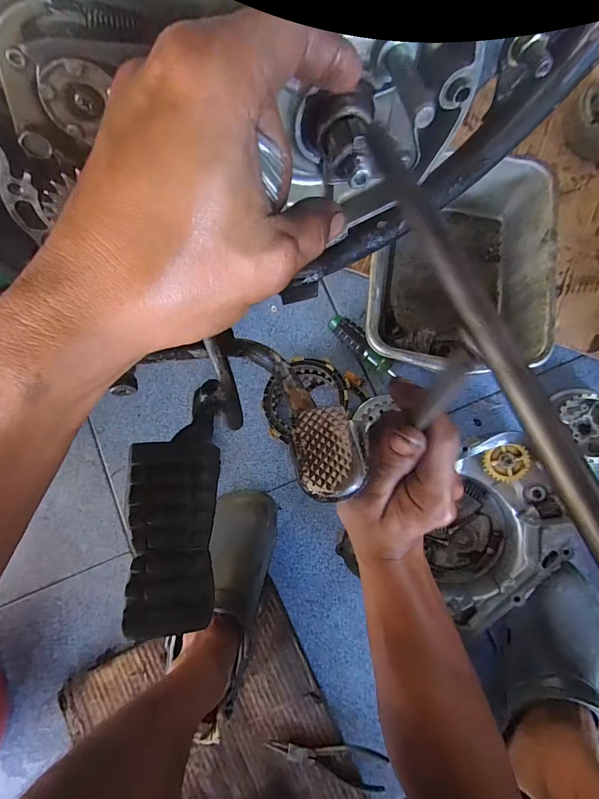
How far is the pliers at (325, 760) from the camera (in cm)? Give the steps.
Edges: (277, 752), (382, 785)
Physical span across the view ≈ 13.4 cm
Span in the image = √((382 − 277)² + (785 − 752)²) = 110 px
Focal length ≈ 380 px
Depth = focal length × physical span / span in the image = 380 × 13.4 / 110 = 46.3 cm
